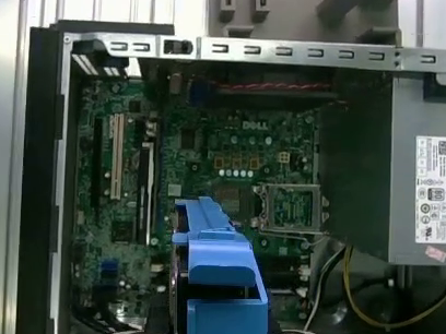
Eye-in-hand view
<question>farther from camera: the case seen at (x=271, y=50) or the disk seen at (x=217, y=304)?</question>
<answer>the case</answer>
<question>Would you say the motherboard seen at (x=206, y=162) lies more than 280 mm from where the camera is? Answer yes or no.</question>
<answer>yes</answer>
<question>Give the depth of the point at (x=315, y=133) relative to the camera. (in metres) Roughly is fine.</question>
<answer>0.47 m</answer>
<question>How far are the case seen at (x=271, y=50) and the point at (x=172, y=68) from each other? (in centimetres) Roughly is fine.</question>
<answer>9 cm</answer>
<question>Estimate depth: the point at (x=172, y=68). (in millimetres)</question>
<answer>357 mm</answer>
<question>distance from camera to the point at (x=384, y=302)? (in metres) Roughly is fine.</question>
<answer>0.49 m</answer>
